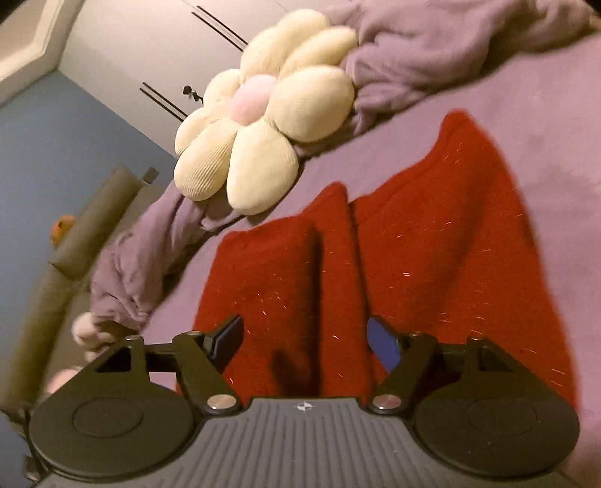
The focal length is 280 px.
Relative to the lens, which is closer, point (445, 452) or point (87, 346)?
point (445, 452)

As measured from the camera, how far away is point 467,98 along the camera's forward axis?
0.247 m

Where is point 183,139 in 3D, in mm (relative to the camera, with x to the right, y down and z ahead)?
(-305, -291, 619)

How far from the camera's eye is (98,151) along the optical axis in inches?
68.22

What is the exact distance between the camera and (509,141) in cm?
18.1

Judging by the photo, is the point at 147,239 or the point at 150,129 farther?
the point at 150,129

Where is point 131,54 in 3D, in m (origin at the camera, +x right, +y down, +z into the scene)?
(-1.386, -1.602, 1.481)

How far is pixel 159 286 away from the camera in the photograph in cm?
73.5

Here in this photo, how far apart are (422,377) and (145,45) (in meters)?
2.489

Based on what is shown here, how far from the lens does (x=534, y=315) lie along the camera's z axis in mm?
108

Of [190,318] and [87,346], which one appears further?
[87,346]

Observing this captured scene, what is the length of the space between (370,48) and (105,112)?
262.2 centimetres

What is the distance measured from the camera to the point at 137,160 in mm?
1998

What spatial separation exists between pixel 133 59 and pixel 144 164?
951 mm

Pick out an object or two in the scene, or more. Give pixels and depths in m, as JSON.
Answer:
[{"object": "grey-green bolster", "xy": [75, 240], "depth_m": 1.190}]

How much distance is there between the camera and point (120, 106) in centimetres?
186.5

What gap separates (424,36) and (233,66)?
186.4 cm

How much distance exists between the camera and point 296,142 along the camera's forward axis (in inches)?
18.95
